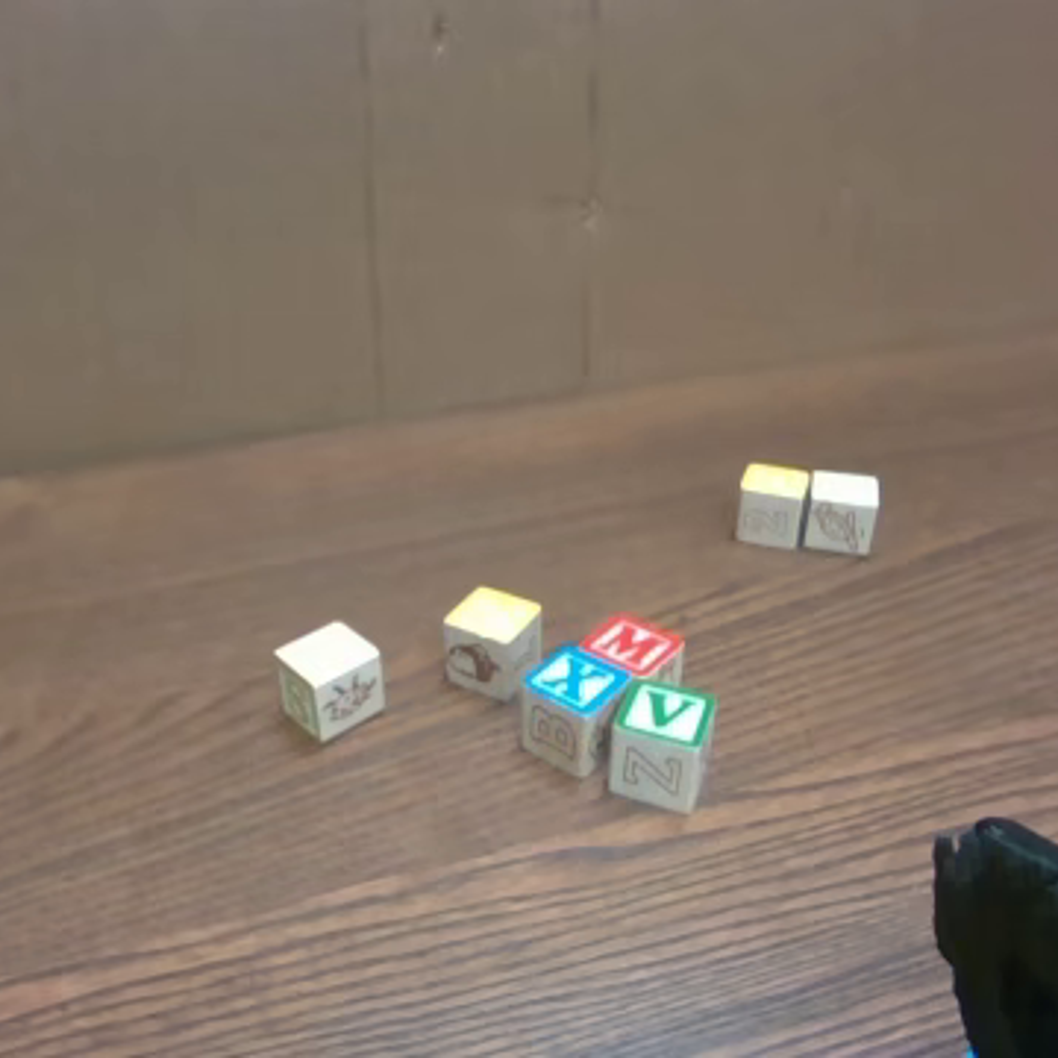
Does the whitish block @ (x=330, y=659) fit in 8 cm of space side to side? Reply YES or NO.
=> YES
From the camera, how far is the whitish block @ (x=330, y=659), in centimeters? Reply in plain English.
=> Relative to the camera, the whitish block @ (x=330, y=659) sits at a depth of 36.2 cm.
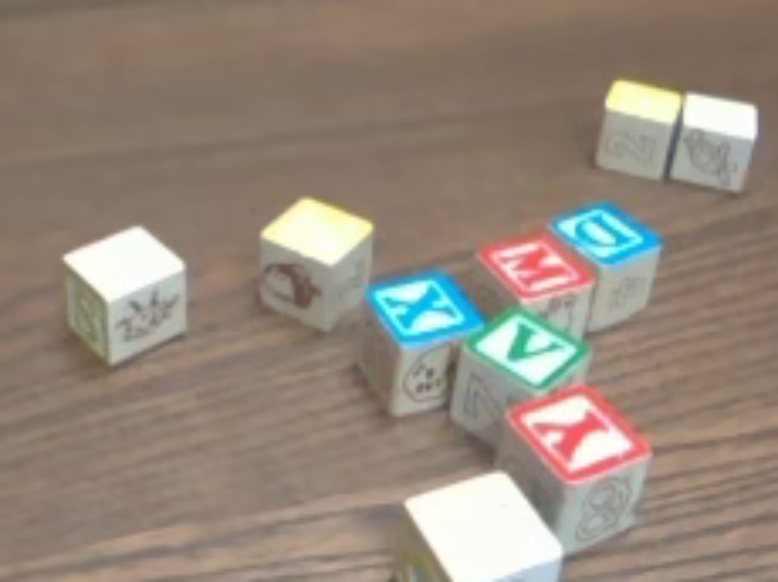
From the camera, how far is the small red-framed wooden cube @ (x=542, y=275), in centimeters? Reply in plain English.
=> Relative to the camera, the small red-framed wooden cube @ (x=542, y=275) sits at a depth of 36.7 cm.
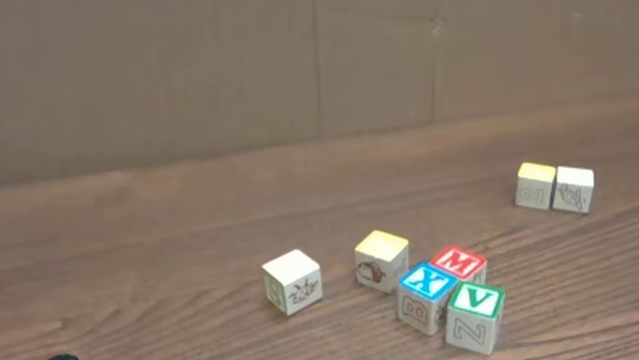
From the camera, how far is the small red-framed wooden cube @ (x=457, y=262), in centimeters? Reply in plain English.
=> Relative to the camera, the small red-framed wooden cube @ (x=457, y=262) sits at a depth of 36.4 cm.
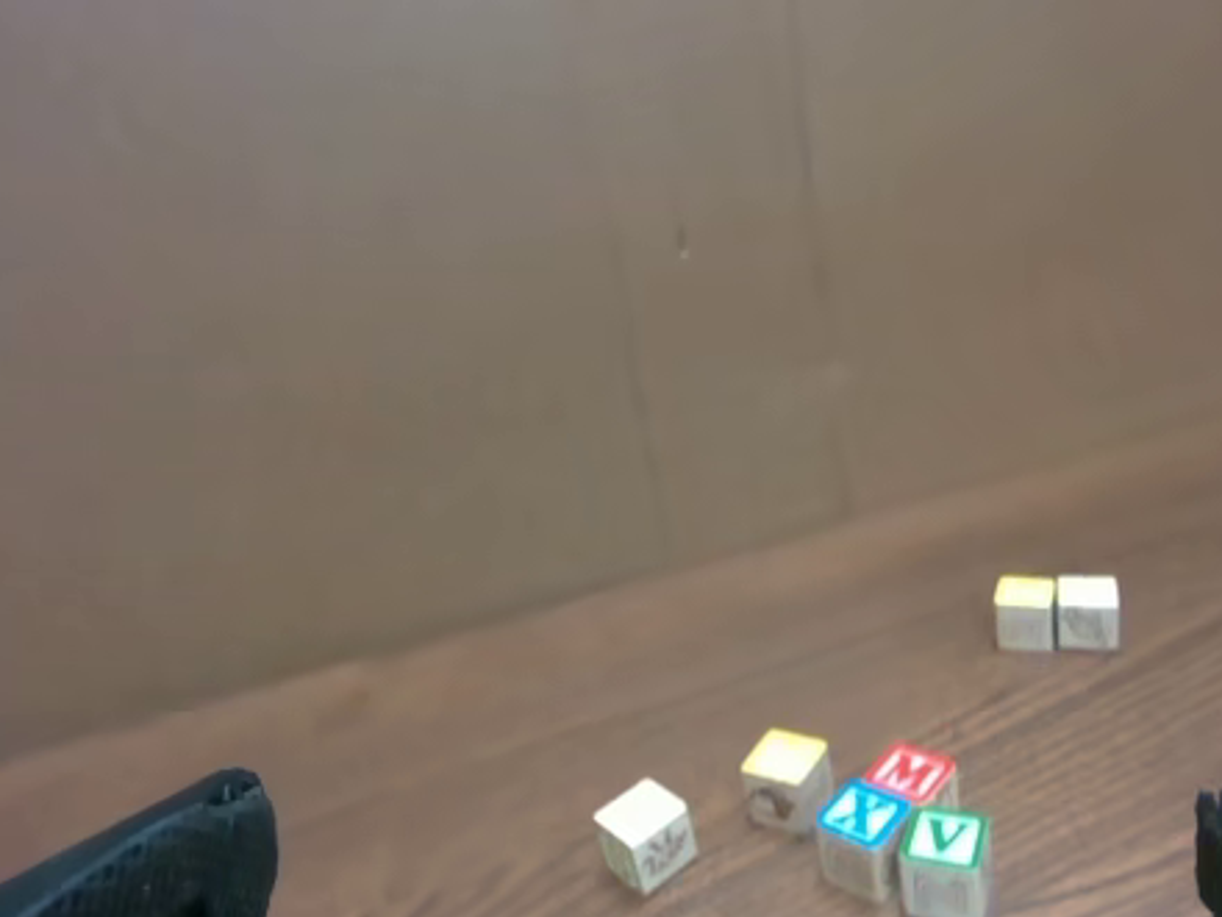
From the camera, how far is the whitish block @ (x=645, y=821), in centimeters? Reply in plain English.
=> Relative to the camera, the whitish block @ (x=645, y=821) sits at a depth of 38.1 cm.
